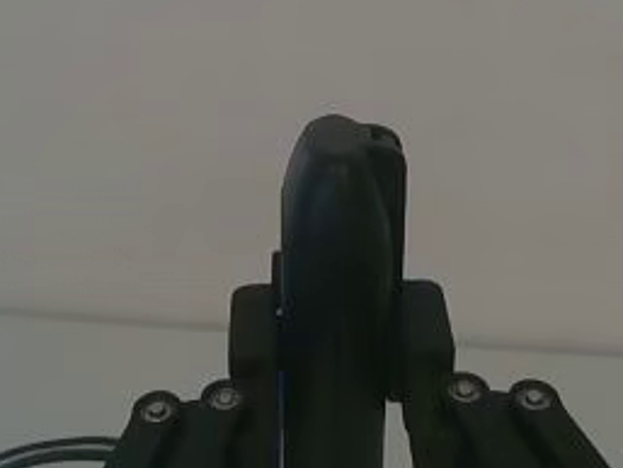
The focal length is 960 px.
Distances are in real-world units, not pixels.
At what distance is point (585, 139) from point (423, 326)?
35.0 cm

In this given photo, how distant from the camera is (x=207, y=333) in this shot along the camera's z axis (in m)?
0.68

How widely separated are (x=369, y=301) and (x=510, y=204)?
38.2 centimetres

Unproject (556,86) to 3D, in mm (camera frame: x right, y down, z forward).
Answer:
(123, -75, 477)

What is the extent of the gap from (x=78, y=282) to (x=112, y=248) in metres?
0.06

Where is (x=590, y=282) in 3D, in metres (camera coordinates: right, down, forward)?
(0.155, 0.026, 0.536)

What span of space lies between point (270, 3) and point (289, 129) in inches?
3.14

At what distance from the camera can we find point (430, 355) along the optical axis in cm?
16.2

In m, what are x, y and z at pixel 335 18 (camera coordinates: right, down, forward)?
(0.013, -0.117, 0.509)

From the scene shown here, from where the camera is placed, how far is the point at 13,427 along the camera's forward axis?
24.83 inches

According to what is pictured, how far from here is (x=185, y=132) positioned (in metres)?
0.60

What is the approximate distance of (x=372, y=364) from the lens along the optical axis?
0.17 m

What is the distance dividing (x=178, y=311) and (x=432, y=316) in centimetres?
54.8

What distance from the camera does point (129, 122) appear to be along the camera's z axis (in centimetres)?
61.8

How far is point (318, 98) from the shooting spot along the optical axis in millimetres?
543

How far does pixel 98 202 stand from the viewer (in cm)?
67.4

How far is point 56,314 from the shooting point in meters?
0.76
